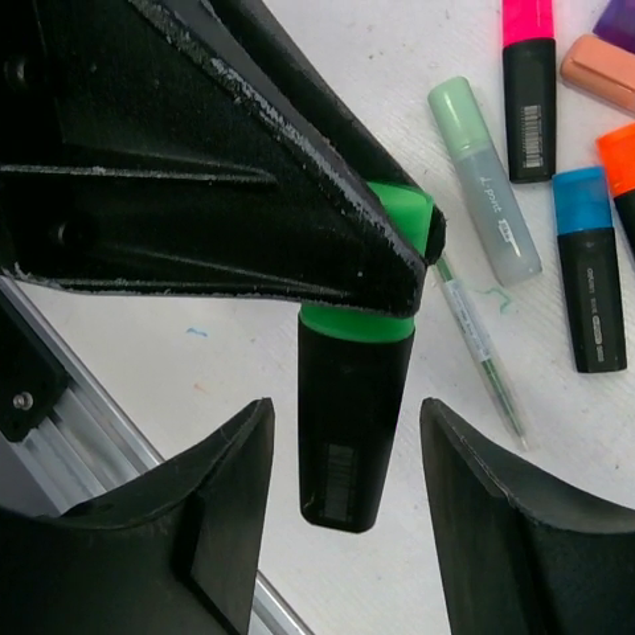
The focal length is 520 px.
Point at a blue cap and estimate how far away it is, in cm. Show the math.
Location: (582, 199)
Opposite edges: (577, 169), (585, 231)
Size in the image = √((585 − 577)² + (231 − 169)²) = 63 px
True size ≈ 3.2 cm
Depth = focal length × true size ÷ size in the image = 520 × 3.2 ÷ 63 = 26.4 cm
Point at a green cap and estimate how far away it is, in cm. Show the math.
Location: (453, 102)
Opposite edges: (444, 82), (472, 151)
Size in the image = √((472 − 444)² + (151 − 82)²) = 74 px
True size ≈ 4.2 cm
Depth = focal length × true size ÷ size in the image = 520 × 4.2 ÷ 74 = 29.5 cm
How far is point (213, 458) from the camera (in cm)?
9.8
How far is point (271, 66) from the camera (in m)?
0.104
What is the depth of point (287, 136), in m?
0.089
